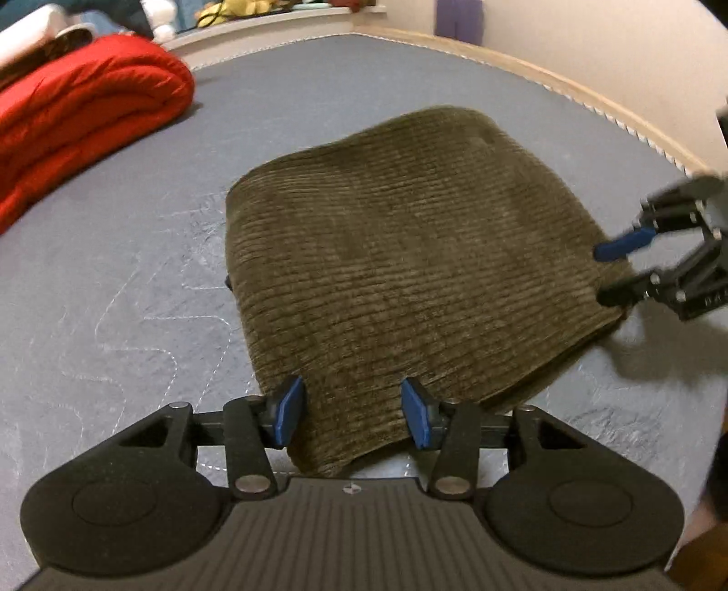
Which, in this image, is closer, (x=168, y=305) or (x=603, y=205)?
(x=168, y=305)

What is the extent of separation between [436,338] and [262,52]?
1289 millimetres

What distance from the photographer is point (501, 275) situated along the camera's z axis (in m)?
0.208

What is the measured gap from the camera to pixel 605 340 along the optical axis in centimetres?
22.8

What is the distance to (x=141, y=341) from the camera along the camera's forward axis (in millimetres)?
254

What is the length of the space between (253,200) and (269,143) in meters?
0.287

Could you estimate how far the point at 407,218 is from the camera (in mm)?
237

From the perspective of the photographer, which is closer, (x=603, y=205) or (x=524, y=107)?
(x=603, y=205)

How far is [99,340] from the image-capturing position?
0.835 ft

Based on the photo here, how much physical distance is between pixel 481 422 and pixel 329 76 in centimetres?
84.5

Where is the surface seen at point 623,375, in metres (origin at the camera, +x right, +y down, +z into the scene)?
(0.221, 0.058, 0.208)

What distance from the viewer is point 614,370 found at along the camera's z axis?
0.212 metres

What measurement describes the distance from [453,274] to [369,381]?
0.087m

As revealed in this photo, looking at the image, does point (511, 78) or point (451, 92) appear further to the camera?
point (511, 78)

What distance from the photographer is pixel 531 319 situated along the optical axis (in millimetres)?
184

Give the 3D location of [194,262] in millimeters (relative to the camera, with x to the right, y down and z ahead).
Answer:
(-158, -42, 308)

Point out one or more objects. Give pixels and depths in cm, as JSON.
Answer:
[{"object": "pants", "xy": [401, 255], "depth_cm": 21.3}, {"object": "bed", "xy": [113, 272], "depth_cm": 30.9}]

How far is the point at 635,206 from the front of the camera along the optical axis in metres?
0.361
